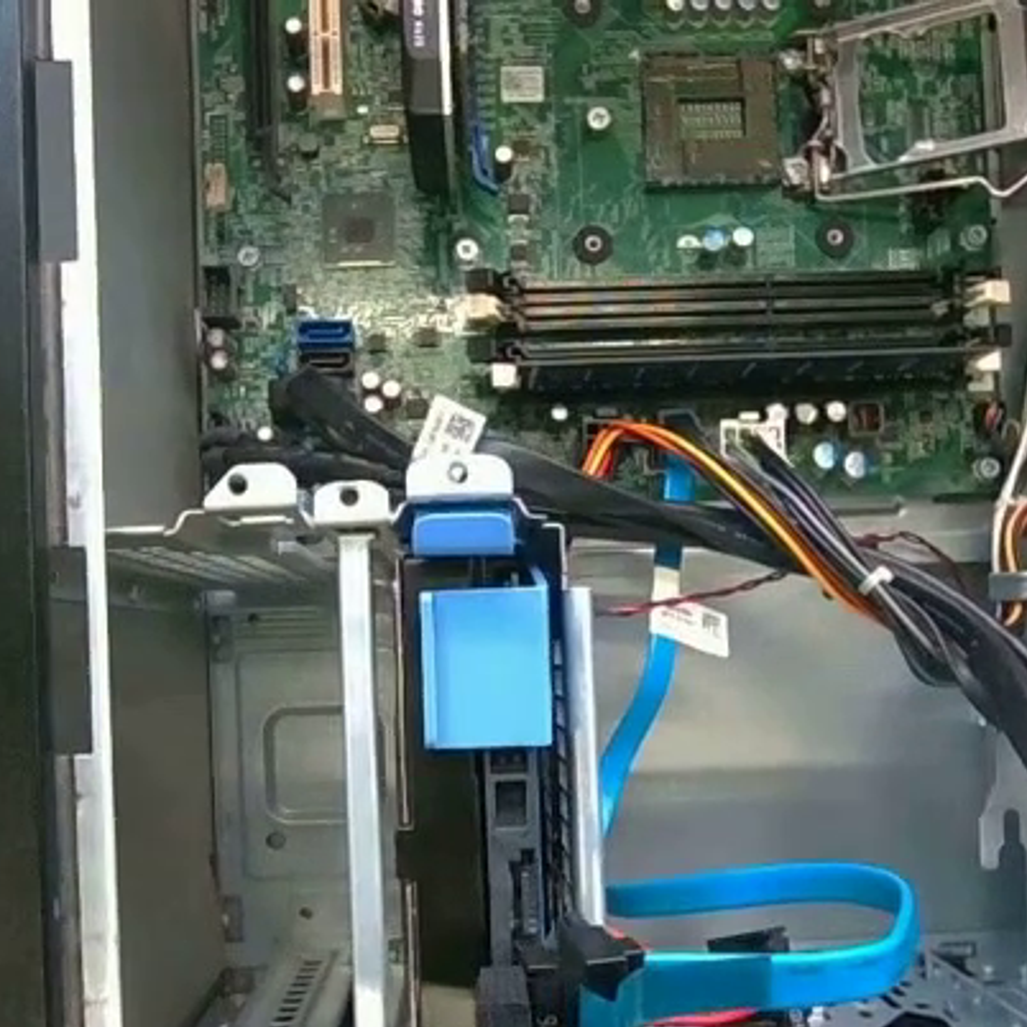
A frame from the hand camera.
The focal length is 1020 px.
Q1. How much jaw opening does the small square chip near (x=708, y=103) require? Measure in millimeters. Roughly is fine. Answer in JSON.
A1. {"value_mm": 41}

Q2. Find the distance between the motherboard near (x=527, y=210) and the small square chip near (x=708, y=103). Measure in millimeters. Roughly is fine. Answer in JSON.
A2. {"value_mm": 66}

